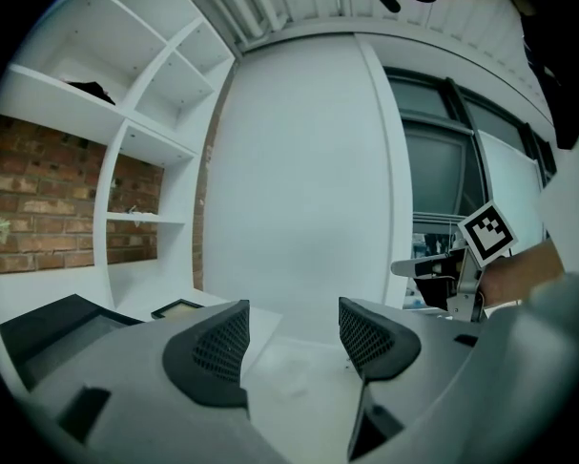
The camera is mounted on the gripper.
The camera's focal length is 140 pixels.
Quick one: point x=330, y=179 or point x=170, y=313, which is farther out from the camera? Format: JSON
=> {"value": "point x=330, y=179"}
How far away from the viewer does point x=244, y=285 sit, in inches? Format: JSON
=> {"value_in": 29.3}
Tell me if point x=214, y=177 is farther away than point x=312, y=157. Format: JSON
=> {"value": true}
Along the viewing direction, how far away is point x=385, y=107, in inches? Format: JSON
=> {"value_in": 20.6}
